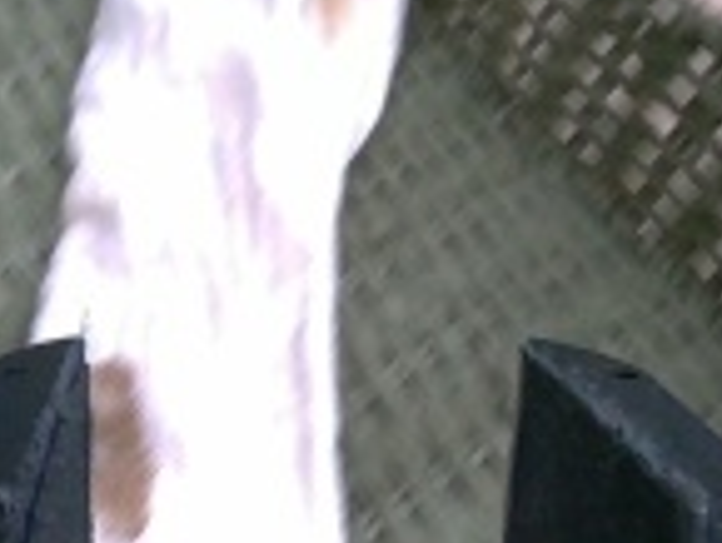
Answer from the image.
Query: Give the depth of the cloth @ (216, 381) relative to the camera. (in inches) A rough figure will do.
Result: Its depth is about 9 in.
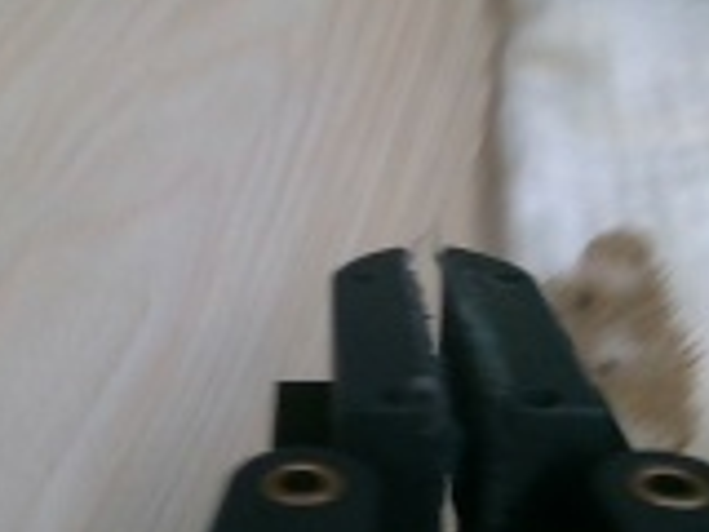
Query: Give the depth of the spot at pixel (458, 157) relative to the camera. (in inches) A rough figure will do.
Result: Its depth is about 8 in.
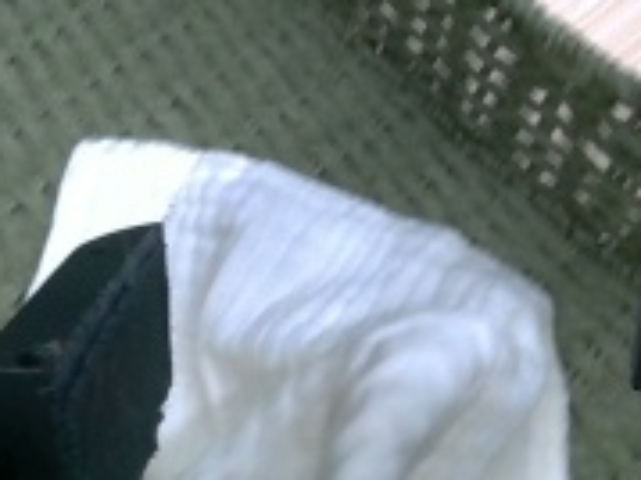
Query: Give the depth of the cloth @ (349, 428) relative to the camera. (in inches) A rough figure will do.
Result: Its depth is about 7 in.
